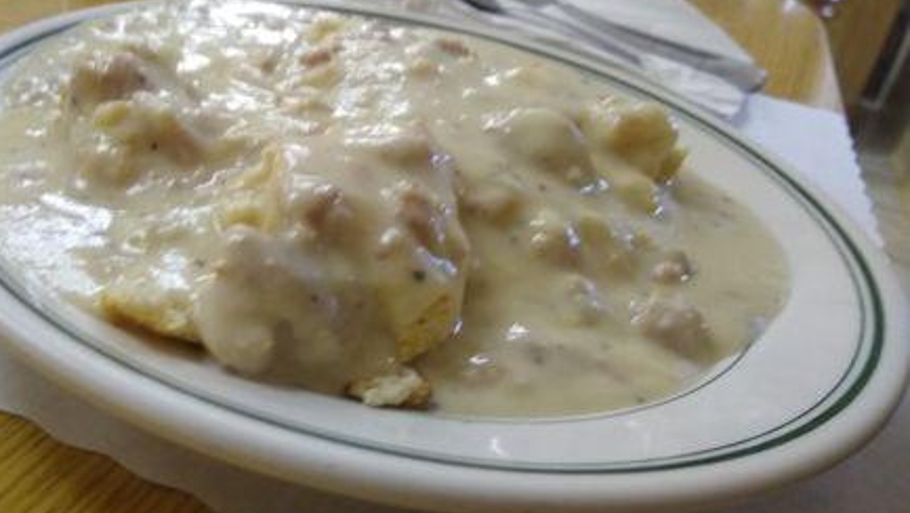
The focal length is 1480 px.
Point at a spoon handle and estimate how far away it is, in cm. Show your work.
Pixel: (673, 51)
Opposite edges: (555, 5), (763, 83)
Span in the image = √((763 − 555)² + (83 − 5)²) = 222 px
Real span ≈ 9.8 cm
Depth = focal length × real span ÷ span in the image = 1480 × 9.8 ÷ 222 = 65.3 cm
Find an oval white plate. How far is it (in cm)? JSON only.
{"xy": [429, 450], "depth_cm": 35.3}
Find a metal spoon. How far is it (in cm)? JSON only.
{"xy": [593, 26], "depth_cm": 68.4}
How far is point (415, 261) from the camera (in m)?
0.396
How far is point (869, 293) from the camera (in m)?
0.427
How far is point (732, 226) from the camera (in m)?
0.479
